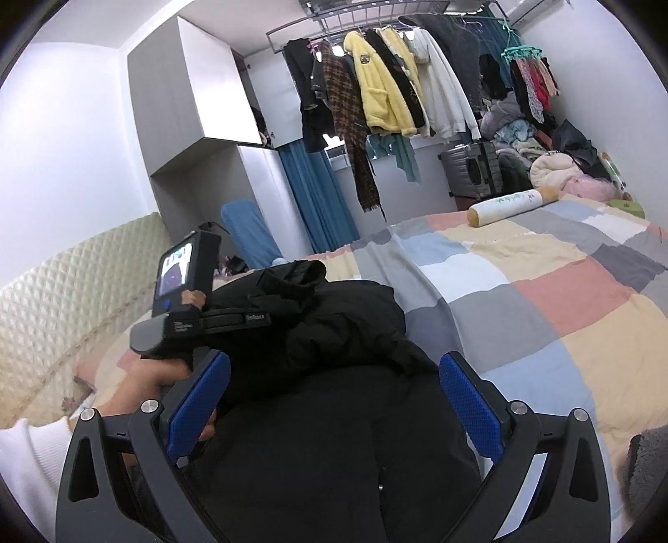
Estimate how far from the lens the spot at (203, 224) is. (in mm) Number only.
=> 1526
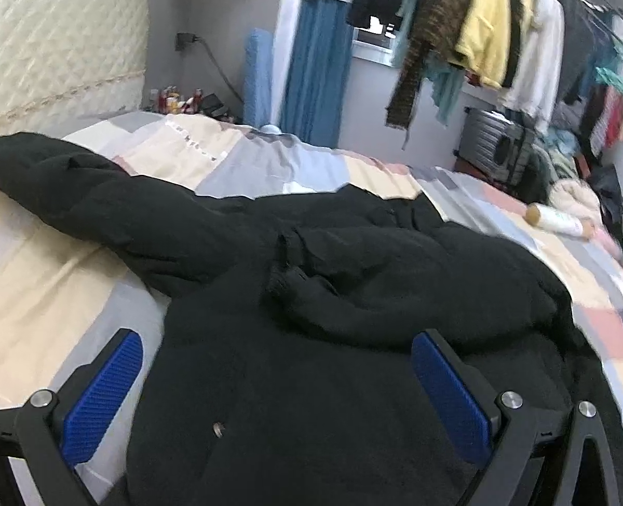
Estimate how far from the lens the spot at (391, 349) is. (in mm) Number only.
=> 282
